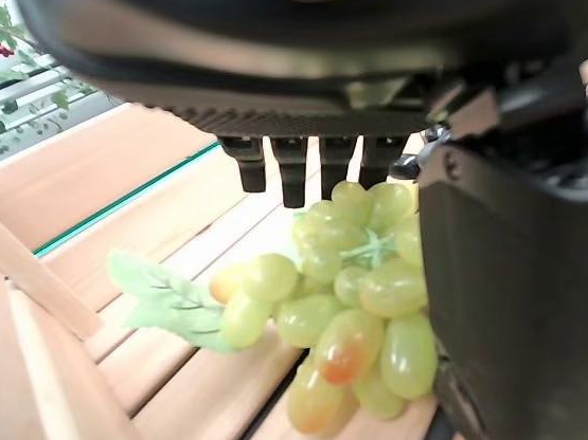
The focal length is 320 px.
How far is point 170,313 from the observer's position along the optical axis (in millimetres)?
149

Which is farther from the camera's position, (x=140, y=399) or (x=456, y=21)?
(x=140, y=399)

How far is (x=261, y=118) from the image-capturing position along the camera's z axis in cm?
7.2

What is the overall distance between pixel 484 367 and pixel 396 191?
84 mm

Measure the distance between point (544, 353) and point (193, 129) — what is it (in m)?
0.295

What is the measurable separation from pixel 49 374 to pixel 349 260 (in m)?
0.126

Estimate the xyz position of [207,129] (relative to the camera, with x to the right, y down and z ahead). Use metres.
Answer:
(-0.021, -0.022, 0.079)

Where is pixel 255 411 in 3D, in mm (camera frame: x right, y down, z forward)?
(-19, 97, 158)

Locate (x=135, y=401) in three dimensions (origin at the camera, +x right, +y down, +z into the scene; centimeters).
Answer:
(-8.6, 9.9, 17.4)

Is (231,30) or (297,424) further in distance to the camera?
(297,424)

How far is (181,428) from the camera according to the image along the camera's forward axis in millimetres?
162

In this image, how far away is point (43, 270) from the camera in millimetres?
210

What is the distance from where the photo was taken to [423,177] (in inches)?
2.77

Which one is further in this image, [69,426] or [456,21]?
[69,426]

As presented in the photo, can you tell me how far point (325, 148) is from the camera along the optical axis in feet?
0.399

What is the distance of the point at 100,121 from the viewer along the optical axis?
256 mm

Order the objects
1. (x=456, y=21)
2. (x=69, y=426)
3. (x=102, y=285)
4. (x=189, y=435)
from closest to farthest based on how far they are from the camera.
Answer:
(x=456, y=21), (x=69, y=426), (x=189, y=435), (x=102, y=285)

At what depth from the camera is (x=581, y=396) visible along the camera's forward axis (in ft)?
0.202

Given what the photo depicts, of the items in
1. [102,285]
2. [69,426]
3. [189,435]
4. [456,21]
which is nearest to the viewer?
[456,21]

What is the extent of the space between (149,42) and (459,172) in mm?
57

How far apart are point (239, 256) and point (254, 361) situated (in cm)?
9.7

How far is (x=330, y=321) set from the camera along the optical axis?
0.393ft
